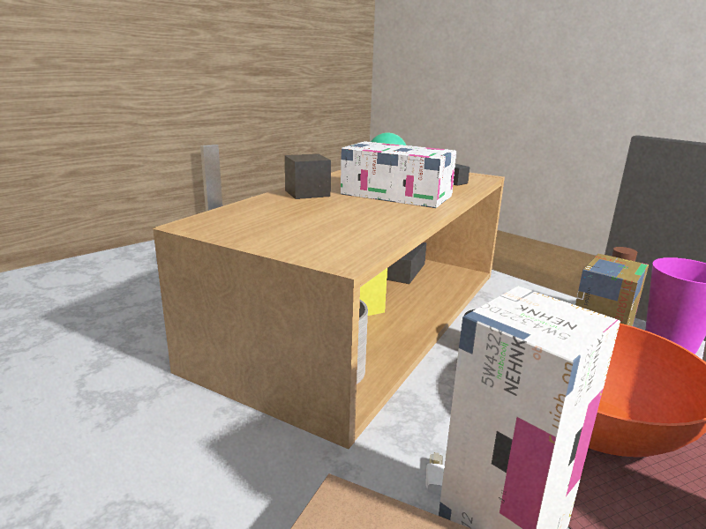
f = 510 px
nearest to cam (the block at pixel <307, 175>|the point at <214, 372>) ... The point at <214, 372>.
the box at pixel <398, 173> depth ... 64.8 cm.
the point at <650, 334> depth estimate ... 56.4 cm.
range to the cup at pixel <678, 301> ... 64.3 cm.
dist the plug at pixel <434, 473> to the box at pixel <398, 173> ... 36.3 cm.
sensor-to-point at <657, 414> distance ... 53.1 cm.
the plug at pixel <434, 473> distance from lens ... 44.9 cm.
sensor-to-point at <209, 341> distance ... 54.7 cm.
